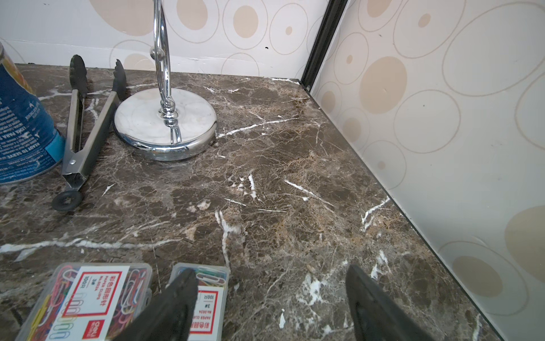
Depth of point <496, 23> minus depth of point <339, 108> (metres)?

about -0.257 m

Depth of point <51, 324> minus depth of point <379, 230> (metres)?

about -0.154 m

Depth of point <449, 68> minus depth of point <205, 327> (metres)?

about 0.152 m

